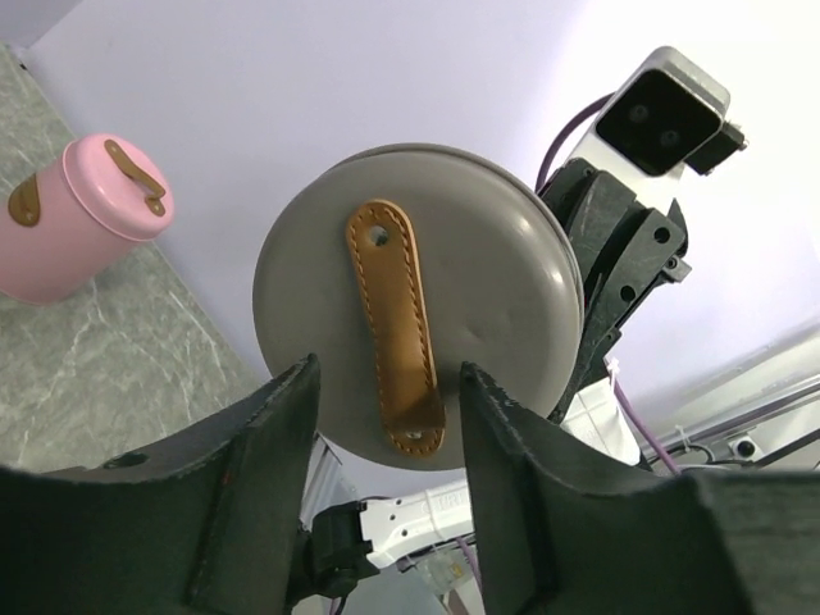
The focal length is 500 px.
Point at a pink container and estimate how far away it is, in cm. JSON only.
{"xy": [100, 201], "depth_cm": 44.4}
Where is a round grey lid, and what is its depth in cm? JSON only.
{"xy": [496, 262], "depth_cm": 14.2}
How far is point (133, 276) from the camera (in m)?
0.665
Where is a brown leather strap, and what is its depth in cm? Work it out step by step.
Position in the image: (379, 229)
Edge pixels: (373, 201), (422, 456)
Size in pixels = sqrt((422 - 373)^2 + (456 - 201)^2) = 260 px
Physical size ≈ 7.6 cm
Distance from the camera = focal length * physical size / size in pixels = 500 * 7.6 / 260 = 14.6 cm
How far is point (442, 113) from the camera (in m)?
0.704
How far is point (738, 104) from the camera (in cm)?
68.5
